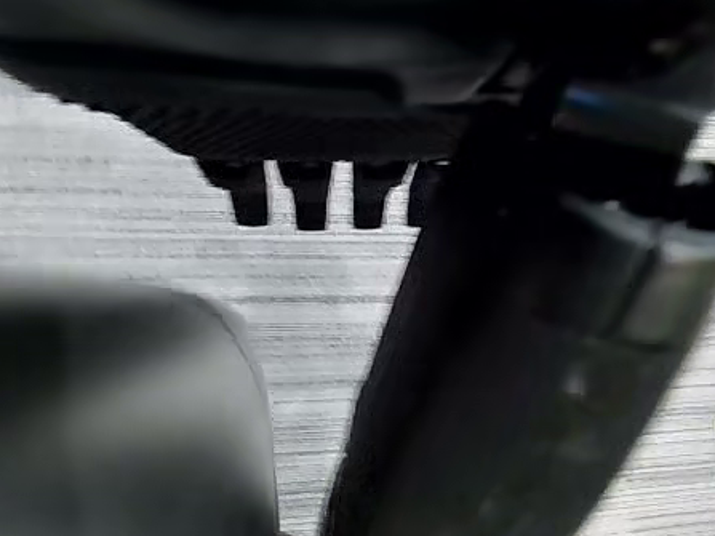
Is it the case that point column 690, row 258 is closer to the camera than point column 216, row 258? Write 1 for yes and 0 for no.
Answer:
1
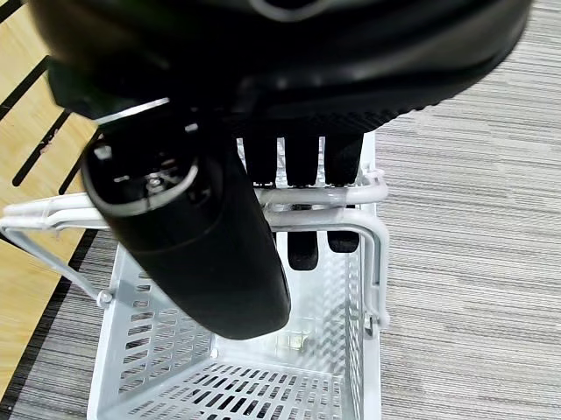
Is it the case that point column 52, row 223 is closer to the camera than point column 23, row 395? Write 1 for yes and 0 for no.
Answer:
1
